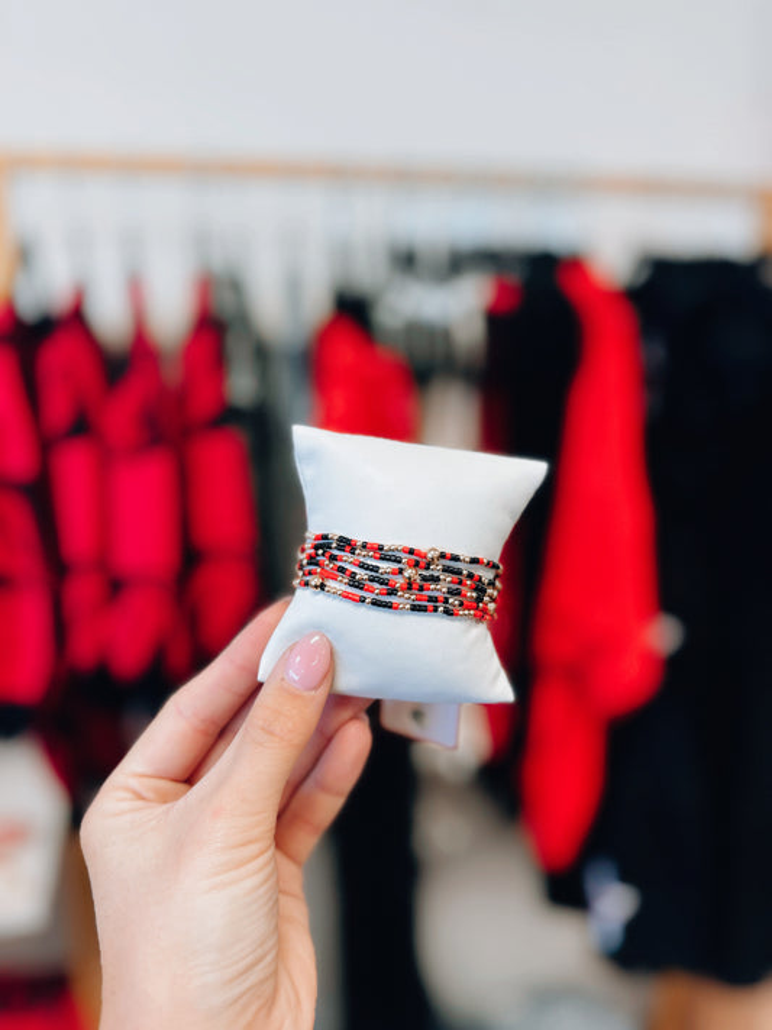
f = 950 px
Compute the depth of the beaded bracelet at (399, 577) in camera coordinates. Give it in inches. 11.5
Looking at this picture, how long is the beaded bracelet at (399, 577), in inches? 2.5
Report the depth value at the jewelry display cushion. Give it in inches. 11.6
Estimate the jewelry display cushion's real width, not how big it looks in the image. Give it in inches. 3.2
